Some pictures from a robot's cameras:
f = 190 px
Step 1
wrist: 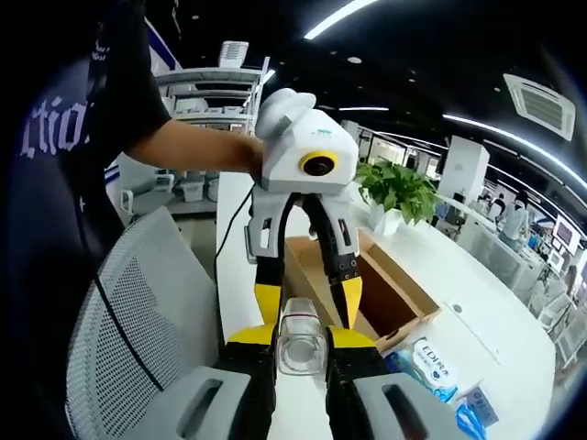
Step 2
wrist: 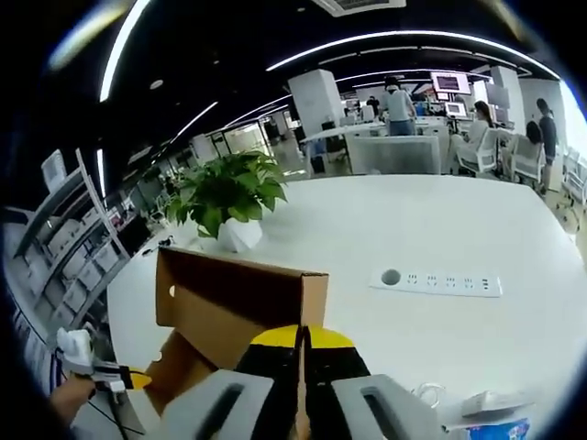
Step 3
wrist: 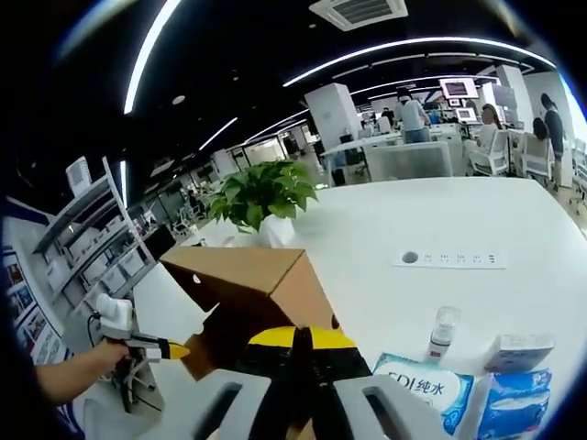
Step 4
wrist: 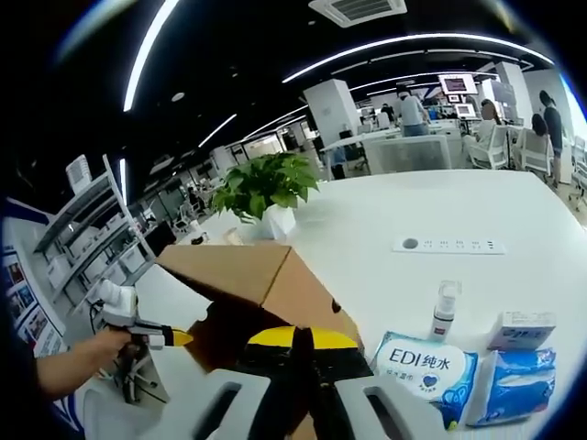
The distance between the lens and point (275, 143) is 570.8 cm.
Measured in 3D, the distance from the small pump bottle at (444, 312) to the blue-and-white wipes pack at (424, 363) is 6.2 cm.
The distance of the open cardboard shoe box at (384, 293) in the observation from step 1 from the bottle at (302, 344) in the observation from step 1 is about 31.0 cm.
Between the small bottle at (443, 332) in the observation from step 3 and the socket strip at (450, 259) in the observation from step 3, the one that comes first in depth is the small bottle.
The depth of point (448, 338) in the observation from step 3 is 14.5 cm.
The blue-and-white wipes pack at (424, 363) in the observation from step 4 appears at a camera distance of 14.7 cm.
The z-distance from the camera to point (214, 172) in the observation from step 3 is 570.1 cm.
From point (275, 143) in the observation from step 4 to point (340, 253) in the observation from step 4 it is 611.8 cm.
